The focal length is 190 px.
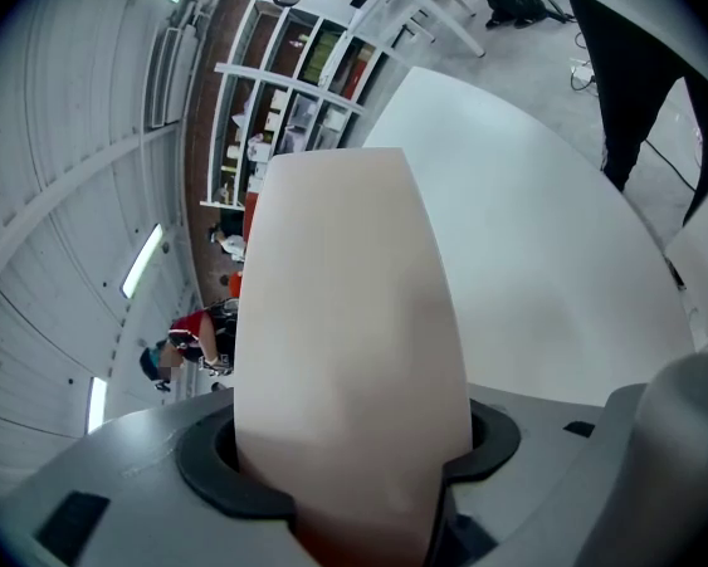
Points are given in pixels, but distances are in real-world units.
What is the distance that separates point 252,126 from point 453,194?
3398mm

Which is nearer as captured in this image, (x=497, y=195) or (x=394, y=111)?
(x=497, y=195)

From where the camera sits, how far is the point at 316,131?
234.4cm

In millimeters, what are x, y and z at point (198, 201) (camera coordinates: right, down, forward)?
(-3141, -1672, 3042)

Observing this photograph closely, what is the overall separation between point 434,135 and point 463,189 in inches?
4.60

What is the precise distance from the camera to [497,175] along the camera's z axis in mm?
193

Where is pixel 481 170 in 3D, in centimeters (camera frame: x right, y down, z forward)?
(17.4, -15.5, 21.3)

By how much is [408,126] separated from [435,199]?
17.3 centimetres

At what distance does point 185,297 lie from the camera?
13.938 ft

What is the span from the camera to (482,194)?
0.221m

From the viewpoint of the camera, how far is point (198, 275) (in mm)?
4345

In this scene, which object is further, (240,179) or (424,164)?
(240,179)

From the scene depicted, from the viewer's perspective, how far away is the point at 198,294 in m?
4.764

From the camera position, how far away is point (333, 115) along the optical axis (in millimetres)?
2209

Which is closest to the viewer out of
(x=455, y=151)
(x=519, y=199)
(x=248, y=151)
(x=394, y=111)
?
(x=519, y=199)

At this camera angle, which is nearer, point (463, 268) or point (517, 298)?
point (517, 298)

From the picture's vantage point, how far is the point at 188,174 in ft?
8.566

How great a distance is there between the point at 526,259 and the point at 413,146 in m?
0.286

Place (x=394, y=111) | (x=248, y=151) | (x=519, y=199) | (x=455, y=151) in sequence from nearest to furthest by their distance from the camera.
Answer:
(x=519, y=199) → (x=455, y=151) → (x=394, y=111) → (x=248, y=151)

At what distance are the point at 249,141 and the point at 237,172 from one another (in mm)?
539

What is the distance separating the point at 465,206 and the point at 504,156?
0.089m

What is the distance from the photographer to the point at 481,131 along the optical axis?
192 mm

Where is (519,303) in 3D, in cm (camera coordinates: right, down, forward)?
(20.2, 2.4, 19.0)
